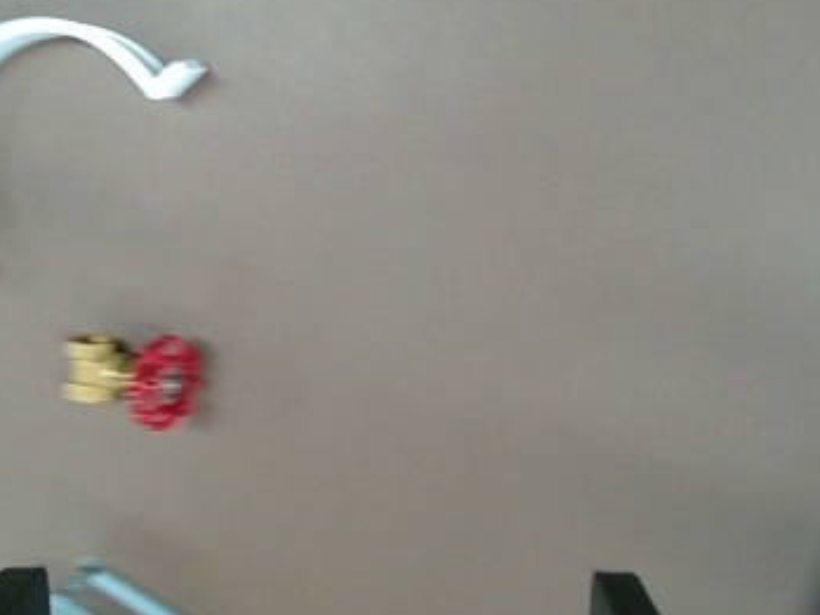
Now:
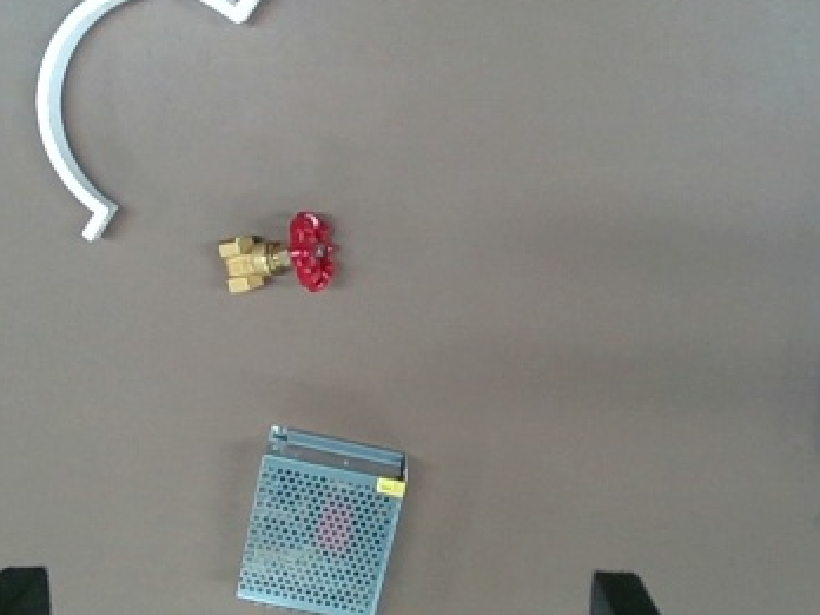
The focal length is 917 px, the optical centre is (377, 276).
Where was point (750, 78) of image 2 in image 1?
[753, 343]
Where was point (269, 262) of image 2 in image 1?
[121, 379]
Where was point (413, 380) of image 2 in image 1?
[254, 560]
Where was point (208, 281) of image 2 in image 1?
[57, 374]
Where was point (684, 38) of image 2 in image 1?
[683, 270]
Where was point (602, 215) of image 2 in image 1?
[524, 447]
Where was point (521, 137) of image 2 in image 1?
[453, 326]
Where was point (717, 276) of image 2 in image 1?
[645, 564]
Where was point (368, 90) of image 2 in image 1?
[290, 217]
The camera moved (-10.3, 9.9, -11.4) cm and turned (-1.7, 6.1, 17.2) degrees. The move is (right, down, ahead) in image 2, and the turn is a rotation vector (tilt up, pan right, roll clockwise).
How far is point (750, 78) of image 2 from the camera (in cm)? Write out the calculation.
Same point in image 1: (753, 343)
Lens distortion: small
Without the rotation = (753, 343) rotated by (1.7, -6.1, -17.2) degrees = (644, 218)
Disparity in y = 218 − 78 = 140 px
Pixels from centre = 218 − 276 = -58 px
Depth = (focal length × move down − pixels from centre × move ahead) ÷ disparity = (917 × 9.9 − (-58) × (-11.4)) ÷ 140 = (9078.3 − 661.2) ÷ 140 = 8417.1 ÷ 140 = 60.1 cm
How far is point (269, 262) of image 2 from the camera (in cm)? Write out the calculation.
Same point in image 1: (121, 379)
Lens distortion: small
Without the rotation = (121, 379) rotated by (1.7, -6.1, -17.2) degrees = (55, 443)
Disparity in x = 55 − 269 = -214 px
Pixels from centre = 55 − 377 = -322 px
Depth = (focal length × move right − pixels from centre × move ahead) ÷ disparity = (917 × (-10.3) − (-322) × (-11.4)) ÷ (-214) = (-9445.1 − 3670.8) ÷ (-214) = -13115.9 ÷ (-214) = 61.3 cm
